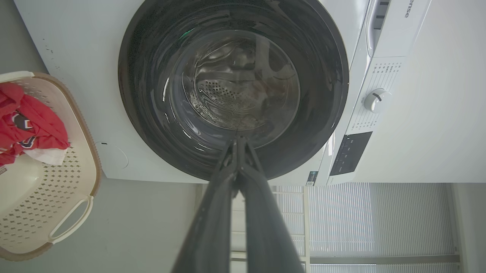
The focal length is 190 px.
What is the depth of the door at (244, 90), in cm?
41.2
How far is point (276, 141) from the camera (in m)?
0.492
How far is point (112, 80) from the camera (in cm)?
43.3
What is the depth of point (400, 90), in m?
0.453
